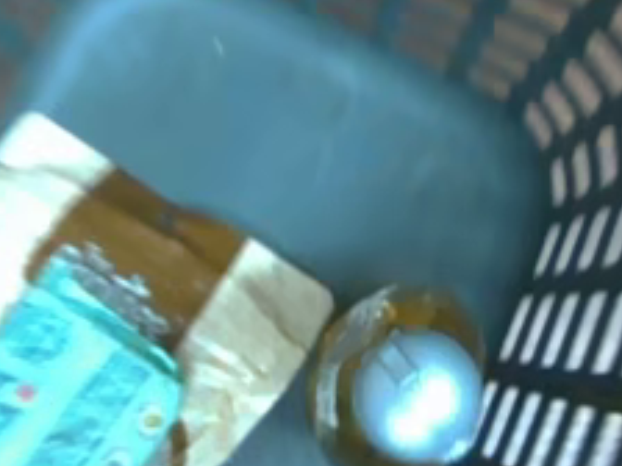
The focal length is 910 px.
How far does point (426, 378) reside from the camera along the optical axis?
221mm

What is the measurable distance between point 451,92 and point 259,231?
0.339 ft

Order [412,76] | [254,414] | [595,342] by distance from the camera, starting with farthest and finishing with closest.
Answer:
[412,76] → [254,414] → [595,342]

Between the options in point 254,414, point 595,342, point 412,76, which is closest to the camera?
point 595,342

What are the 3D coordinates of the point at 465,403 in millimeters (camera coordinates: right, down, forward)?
(37, 41, 221)

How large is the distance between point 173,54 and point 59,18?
5.1cm

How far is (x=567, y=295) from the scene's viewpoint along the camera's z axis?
1.038 ft

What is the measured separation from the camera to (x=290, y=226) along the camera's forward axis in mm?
391

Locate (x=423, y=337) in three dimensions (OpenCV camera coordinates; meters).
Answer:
(0.028, 0.026, 0.228)

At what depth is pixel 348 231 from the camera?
0.39 m

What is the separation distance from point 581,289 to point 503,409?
0.05 m

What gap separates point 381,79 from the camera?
399 millimetres

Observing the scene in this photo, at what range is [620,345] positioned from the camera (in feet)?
0.85

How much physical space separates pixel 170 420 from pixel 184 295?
4.9 cm

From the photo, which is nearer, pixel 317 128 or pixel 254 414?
pixel 254 414

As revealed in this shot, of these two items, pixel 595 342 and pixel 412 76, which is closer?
pixel 595 342

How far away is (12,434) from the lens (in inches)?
12.87

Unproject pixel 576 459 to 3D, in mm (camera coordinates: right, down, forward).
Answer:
(74, 62, 255)

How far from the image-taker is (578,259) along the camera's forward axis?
0.32m

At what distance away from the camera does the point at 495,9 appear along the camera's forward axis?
0.32m

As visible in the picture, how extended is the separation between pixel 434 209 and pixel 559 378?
11.8 centimetres

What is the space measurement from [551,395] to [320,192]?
142mm
